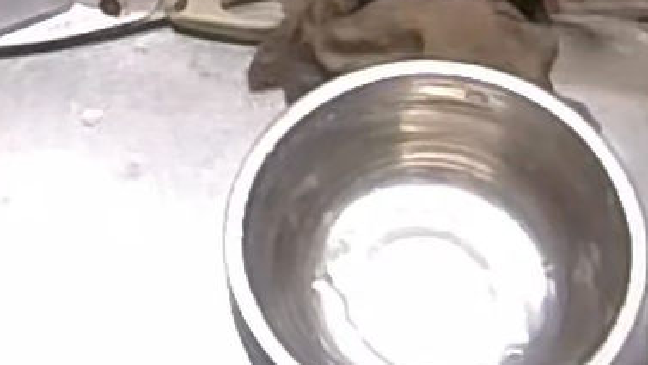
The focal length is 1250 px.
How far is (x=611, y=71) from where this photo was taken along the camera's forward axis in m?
0.621

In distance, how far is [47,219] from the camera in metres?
0.574

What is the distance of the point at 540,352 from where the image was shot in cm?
48.1

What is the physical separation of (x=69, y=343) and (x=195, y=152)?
10.6 centimetres

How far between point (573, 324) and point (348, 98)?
0.400 ft

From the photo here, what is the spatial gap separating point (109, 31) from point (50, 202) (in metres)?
0.096

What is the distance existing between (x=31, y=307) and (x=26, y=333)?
0.040 feet

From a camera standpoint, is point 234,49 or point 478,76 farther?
point 234,49

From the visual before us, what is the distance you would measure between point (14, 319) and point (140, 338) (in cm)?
5.7

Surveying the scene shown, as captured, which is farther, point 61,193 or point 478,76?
point 61,193

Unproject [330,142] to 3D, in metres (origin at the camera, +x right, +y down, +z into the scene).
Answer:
(0.003, -0.016, 0.490)

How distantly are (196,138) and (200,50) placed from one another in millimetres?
53

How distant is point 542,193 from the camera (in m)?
0.484

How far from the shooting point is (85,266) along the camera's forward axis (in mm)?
563

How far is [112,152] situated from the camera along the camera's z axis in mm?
587

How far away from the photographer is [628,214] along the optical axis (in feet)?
1.524

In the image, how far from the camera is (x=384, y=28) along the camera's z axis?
0.560 m

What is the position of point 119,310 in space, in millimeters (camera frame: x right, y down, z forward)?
(-91, 57, 553)

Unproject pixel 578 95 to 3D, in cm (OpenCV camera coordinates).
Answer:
(12.2, -4.2, 60.6)

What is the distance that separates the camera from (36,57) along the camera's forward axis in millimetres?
616
